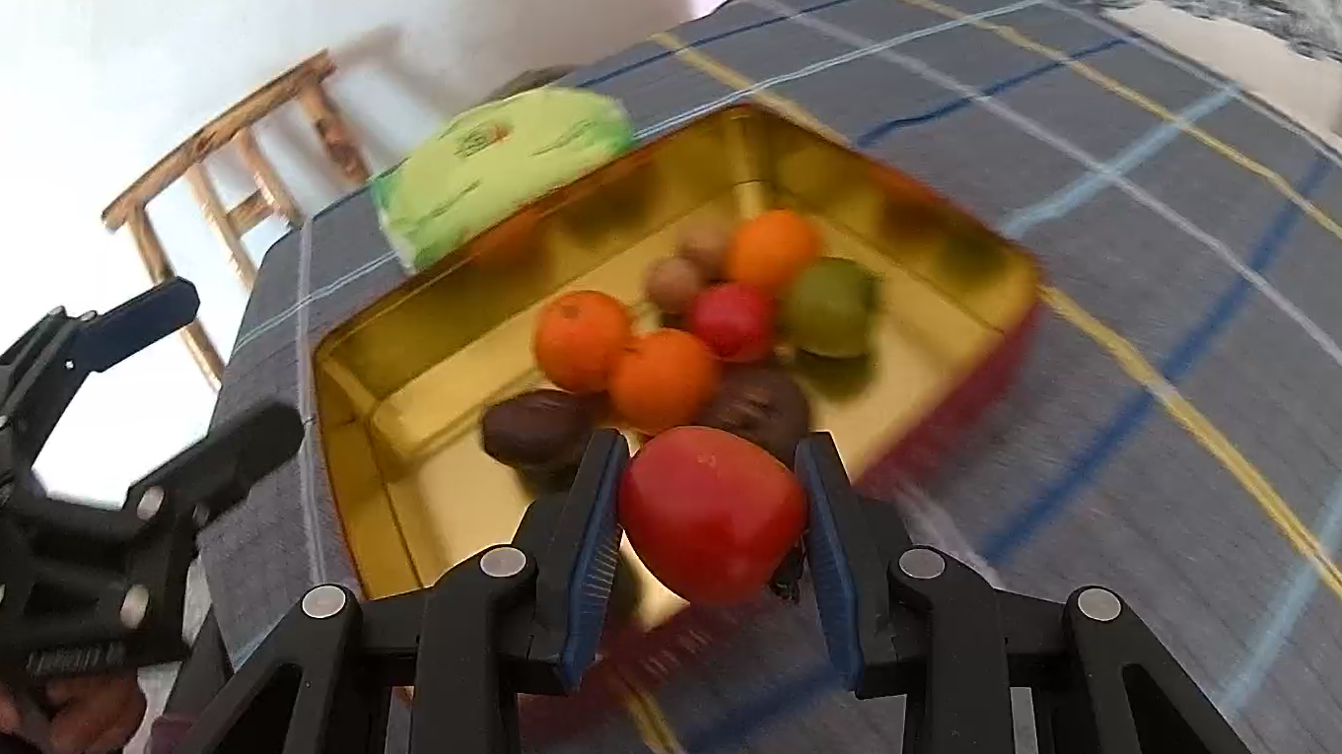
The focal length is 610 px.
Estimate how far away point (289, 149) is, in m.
0.767
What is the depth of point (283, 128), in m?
0.747
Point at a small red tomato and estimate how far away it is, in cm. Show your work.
Location: (731, 316)
Opposite edges: (688, 322), (775, 322)
Size in pixels = 775 - 688 = 87 px
Real size: about 3.3 cm
Depth = focal length * real size / size in pixels = 610 * 3.3 / 87 = 23.1 cm
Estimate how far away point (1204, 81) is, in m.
0.344
